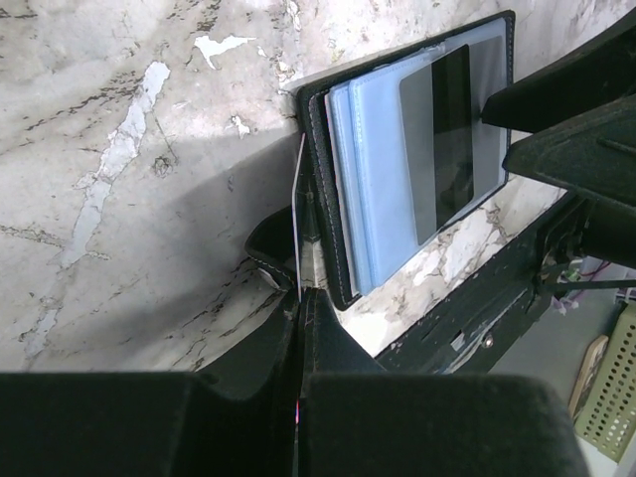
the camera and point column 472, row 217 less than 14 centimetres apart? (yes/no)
No.
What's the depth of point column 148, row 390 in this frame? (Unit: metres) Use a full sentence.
The estimated depth of point column 148, row 390 from the camera is 0.03 metres.
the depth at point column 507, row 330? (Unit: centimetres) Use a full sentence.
Seen from the camera, point column 507, row 330 lies at a depth of 38 centimetres.
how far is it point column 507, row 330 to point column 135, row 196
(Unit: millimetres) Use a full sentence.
The estimated distance from point column 135, row 196 to point column 507, row 330 is 351 millimetres.
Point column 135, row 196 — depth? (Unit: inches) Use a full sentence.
Point column 135, row 196 is at a depth of 5 inches.
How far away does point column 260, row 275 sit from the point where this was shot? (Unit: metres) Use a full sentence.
The distance between the lens and point column 260, row 275 is 0.17 metres.
